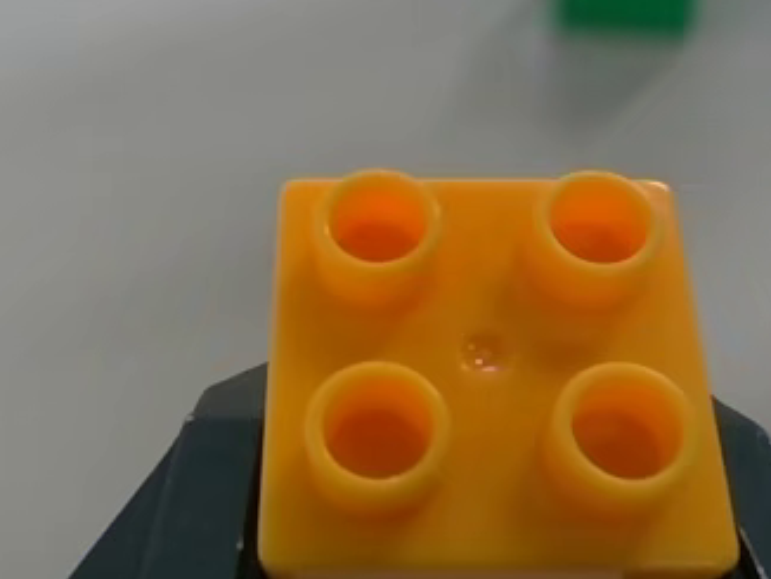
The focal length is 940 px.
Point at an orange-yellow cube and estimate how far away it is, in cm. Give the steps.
Position in the image: (493, 480)
Endpoints: (266, 414), (713, 414)
Size in pixels = 713 - 266 = 447 px
Real size ~ 3.4 cm
Distance = focal length * real size / size in pixels = 940 * 3.4 / 447 = 7.1 cm
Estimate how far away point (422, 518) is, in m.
0.07
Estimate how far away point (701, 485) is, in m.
0.07
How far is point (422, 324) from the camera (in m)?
0.07
